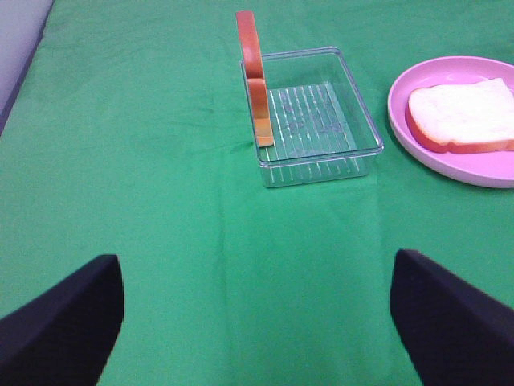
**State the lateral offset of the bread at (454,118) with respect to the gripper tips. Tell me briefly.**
From here, 23.6 cm to the right.

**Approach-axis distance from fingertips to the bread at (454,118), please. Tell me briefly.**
Roughly 35.2 cm ahead of the tips.

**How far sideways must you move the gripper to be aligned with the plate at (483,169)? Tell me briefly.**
Around 25.5 cm to the right.

